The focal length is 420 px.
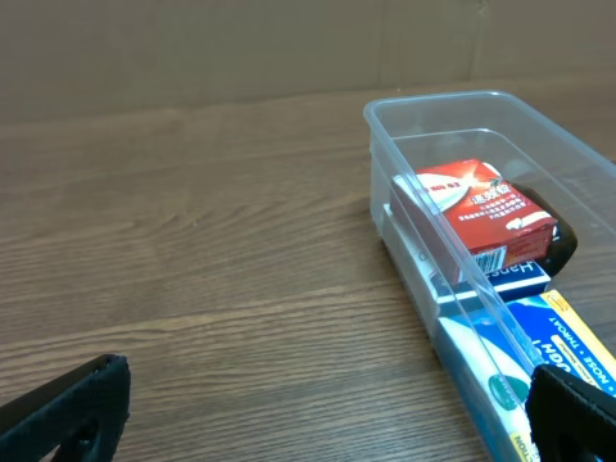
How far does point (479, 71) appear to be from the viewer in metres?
0.630

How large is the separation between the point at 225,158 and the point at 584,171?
0.345 metres

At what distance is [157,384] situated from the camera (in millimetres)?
261

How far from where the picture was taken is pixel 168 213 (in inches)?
15.59

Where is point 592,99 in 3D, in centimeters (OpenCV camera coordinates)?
(40.3, -18.7, 56.7)

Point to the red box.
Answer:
[480,212]

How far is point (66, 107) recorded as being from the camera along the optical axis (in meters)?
0.573

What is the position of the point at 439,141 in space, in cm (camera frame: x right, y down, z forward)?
(11.6, -7.8, 36.1)

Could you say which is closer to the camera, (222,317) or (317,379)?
(317,379)

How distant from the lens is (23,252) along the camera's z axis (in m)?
0.362

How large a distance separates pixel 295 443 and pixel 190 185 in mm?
283

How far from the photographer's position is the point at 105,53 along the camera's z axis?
54.3 cm

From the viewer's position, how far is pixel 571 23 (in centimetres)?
60.7

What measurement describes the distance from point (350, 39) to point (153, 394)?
51.0 centimetres

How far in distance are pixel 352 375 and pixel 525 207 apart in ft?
0.502

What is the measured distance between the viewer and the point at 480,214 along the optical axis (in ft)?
0.837

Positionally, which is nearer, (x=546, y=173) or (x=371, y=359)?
(x=371, y=359)

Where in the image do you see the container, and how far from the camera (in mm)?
[480,108], 343 mm

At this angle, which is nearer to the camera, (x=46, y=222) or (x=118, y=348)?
(x=118, y=348)
